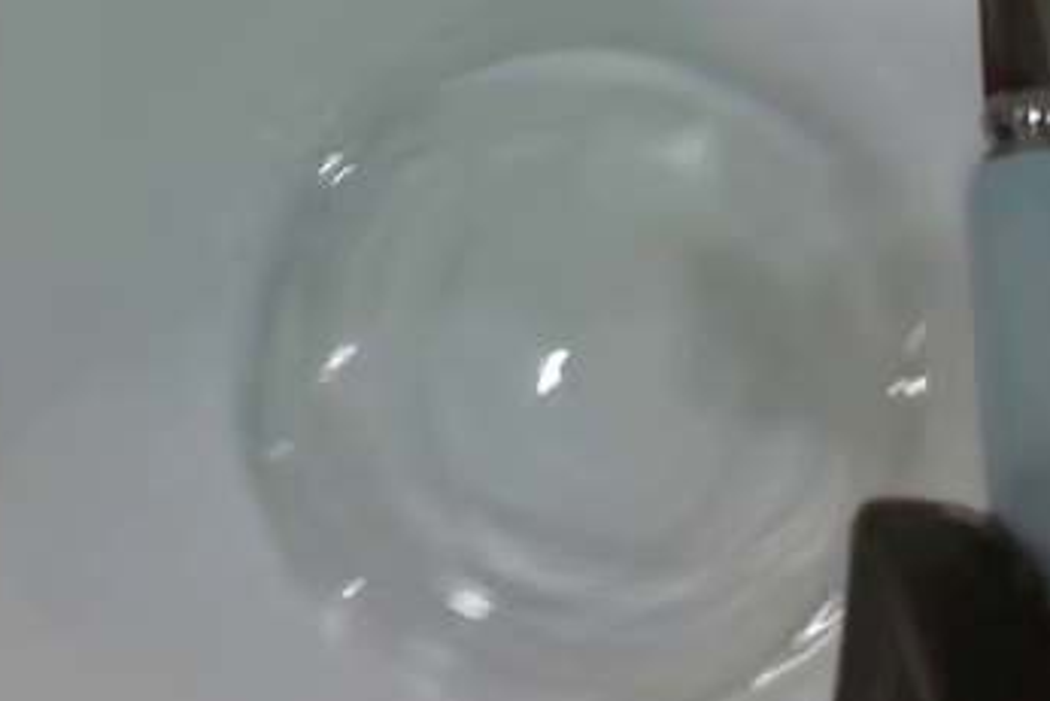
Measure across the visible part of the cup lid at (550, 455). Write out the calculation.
Real size ≈ 9.3 cm
Opposite edges: (454, 697), (704, 68)
Apparent size = √((704 − 454)² + (697 − 68)²) = 677 px
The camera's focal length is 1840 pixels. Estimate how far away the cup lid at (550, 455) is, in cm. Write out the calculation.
Distance = focal length × real size / apparent size = 1840 × 9.3 / 677 = 25.3 cm
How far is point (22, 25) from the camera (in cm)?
25.8
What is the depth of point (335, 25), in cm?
24.6
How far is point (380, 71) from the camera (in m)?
0.245
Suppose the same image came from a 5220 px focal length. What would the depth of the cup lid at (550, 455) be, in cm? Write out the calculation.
Distance = focal length × real size / apparent size = 5220 × 9.3 / 677 = 71.7 cm
